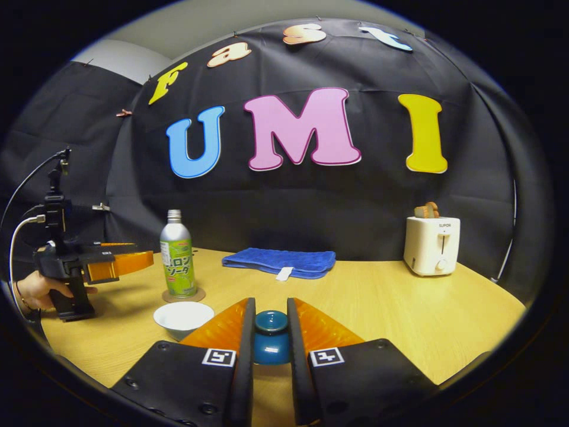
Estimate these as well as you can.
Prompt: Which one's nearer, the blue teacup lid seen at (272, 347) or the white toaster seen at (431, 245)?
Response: blue teacup lid

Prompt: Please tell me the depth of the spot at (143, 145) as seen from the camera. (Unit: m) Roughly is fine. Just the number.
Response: 0.88

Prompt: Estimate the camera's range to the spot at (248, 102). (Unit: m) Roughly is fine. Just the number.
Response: 0.63

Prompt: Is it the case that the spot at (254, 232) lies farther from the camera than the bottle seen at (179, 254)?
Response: yes

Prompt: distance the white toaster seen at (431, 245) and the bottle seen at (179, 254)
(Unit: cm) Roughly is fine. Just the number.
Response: 57

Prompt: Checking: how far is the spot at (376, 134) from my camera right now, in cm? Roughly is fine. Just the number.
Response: 49

